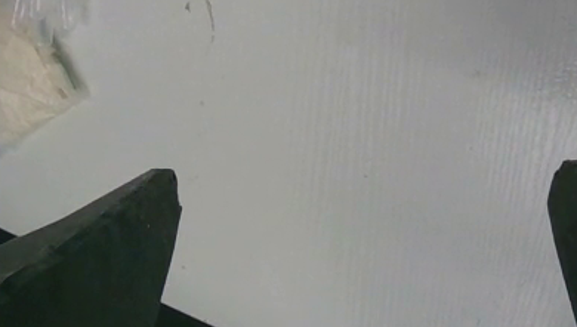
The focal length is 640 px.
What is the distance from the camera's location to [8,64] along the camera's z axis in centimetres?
47.9

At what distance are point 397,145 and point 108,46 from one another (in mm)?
206

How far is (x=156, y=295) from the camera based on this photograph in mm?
143

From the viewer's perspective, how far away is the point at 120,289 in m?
0.121

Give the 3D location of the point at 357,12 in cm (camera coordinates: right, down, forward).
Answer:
(3.5, -7.8, 32.3)

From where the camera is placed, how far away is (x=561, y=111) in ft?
0.941

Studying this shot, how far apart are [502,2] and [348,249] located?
0.581 ft

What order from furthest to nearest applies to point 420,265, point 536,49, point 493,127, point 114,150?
1. point 114,150
2. point 420,265
3. point 493,127
4. point 536,49

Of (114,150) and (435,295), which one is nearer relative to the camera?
(435,295)

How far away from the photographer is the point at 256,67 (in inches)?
14.59

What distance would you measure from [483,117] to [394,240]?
9.6cm

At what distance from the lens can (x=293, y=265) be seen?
418 millimetres

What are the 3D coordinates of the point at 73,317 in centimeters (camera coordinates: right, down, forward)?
(-3.2, 2.3, 10.4)

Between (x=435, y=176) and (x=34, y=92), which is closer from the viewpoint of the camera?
(x=435, y=176)

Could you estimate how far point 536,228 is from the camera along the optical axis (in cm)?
31.8

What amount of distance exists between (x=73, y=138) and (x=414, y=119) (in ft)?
0.882

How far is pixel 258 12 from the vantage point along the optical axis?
0.355 meters

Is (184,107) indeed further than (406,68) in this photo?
Yes

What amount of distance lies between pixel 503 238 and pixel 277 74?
15.4 centimetres

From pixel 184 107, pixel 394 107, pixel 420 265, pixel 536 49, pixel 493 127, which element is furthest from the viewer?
pixel 184 107

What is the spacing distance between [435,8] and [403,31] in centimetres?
2.2

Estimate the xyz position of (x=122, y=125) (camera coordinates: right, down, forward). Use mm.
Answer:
(-113, -28, 449)

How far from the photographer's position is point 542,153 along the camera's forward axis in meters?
0.300
